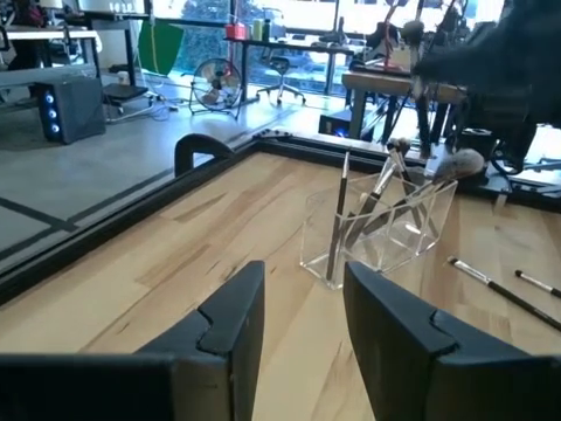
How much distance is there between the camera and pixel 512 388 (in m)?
0.04

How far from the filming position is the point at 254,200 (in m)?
0.53

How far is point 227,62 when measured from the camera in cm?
432.4

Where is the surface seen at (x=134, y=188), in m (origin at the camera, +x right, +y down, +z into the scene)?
(-0.967, -0.144, 2.491)

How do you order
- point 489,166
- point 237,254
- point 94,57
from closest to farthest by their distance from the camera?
point 237,254 → point 489,166 → point 94,57

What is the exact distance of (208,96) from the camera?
4346mm

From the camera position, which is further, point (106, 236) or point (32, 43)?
point (32, 43)

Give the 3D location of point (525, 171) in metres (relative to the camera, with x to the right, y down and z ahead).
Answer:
(0.410, -0.066, 0.639)

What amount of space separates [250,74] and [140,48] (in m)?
1.42

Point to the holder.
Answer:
(386,229)

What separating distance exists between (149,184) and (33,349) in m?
2.41

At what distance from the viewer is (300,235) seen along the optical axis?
459mm

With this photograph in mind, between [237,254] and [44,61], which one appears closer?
[237,254]

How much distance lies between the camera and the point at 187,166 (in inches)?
25.45

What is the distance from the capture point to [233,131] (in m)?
3.72

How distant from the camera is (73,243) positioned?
379 millimetres

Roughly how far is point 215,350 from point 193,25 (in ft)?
16.47

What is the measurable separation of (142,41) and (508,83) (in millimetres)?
5105
